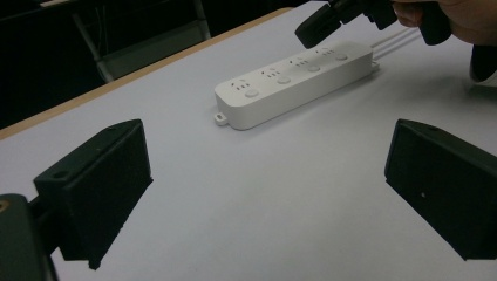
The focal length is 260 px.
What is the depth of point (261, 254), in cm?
17.2
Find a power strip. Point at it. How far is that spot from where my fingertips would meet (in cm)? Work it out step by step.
Where the fingertips would meet: pixel (271, 145), depth ≈ 11.2 cm
Power strip: pixel (293, 82), depth ≈ 28.7 cm
Forward = object depth - fingertip depth = 28.7 - 11.2 = 17.5 cm
Right of the fingertips ≈ 4.1 cm
Down from the fingertips ≈ -6.8 cm
Distance = √(forward² + right² + down²) = √(17.5² + 4.1² + (-6.8)²) = 19.2 cm
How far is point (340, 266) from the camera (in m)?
0.158
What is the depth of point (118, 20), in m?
1.725
